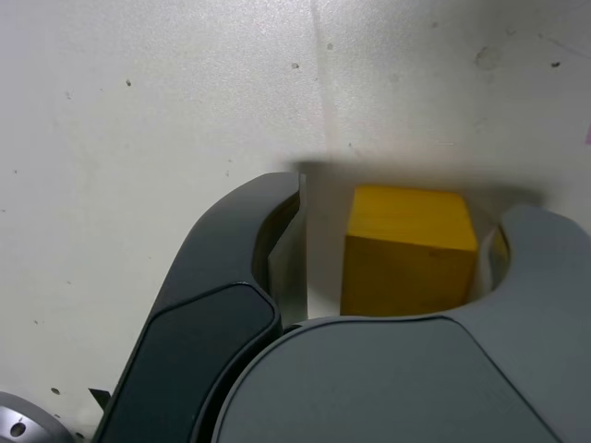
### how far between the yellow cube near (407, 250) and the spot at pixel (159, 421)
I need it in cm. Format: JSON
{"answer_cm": 7.7}

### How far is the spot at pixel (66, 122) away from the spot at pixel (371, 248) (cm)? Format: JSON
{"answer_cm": 14.2}

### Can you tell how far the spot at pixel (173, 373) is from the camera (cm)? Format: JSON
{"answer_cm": 6.2}

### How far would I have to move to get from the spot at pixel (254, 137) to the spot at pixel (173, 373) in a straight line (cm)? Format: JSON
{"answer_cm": 9.9}

